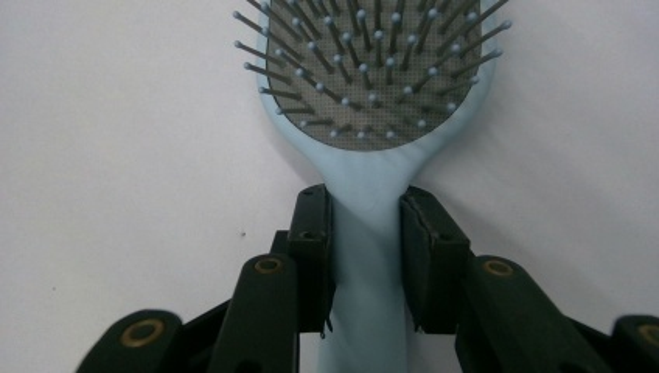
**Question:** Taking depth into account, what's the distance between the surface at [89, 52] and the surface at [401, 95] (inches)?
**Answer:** 5.1 in

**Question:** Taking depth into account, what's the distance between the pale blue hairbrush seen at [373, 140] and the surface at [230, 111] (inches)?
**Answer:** 2.5 in

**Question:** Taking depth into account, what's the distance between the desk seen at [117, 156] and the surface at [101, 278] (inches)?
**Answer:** 1.8 in

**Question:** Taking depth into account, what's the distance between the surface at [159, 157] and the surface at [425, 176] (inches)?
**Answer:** 3.8 in

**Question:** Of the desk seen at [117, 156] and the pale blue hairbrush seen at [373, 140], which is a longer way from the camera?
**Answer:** the desk

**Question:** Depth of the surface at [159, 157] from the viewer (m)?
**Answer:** 0.125 m

